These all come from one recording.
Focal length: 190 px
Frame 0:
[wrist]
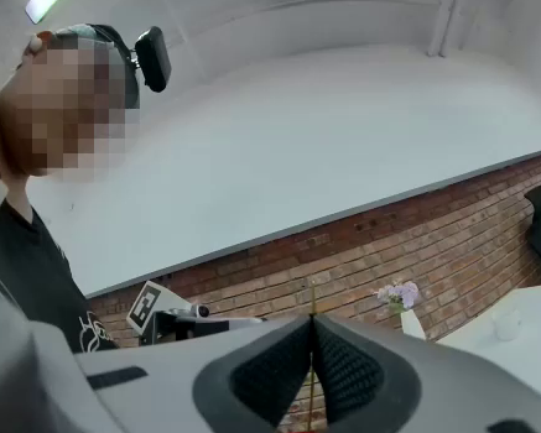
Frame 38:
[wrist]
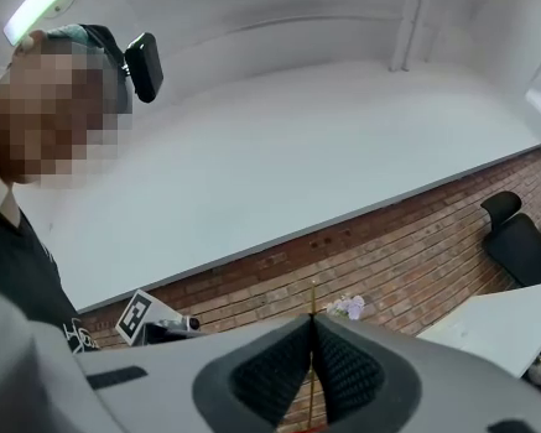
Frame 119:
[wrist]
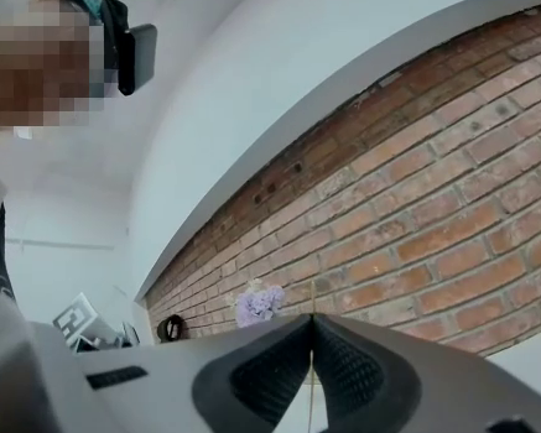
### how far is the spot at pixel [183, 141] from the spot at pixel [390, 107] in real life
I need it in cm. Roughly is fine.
100

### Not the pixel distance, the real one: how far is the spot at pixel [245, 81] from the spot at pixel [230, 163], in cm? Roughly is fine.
34

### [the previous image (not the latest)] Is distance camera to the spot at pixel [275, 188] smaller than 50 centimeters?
No

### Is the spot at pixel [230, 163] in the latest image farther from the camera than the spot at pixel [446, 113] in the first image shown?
No

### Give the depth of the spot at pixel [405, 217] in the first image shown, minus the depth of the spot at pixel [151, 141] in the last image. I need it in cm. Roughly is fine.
-109

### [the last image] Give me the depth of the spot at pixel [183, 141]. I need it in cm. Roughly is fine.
99

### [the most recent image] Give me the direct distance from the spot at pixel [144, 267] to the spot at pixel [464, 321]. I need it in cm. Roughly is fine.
189

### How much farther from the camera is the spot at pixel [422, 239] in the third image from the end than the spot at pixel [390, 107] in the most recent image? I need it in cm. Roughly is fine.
33

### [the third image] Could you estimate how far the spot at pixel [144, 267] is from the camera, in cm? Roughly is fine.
143

